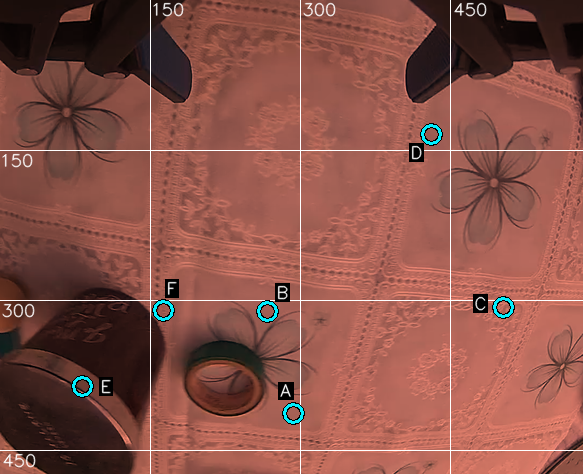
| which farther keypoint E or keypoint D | Keypoint D. |
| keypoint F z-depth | 23.1 cm. |
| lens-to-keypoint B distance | 23.3 cm. |
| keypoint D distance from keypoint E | 21.3 cm. |
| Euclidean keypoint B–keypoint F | 6.2 cm. |
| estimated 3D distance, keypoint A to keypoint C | 16.0 cm. |
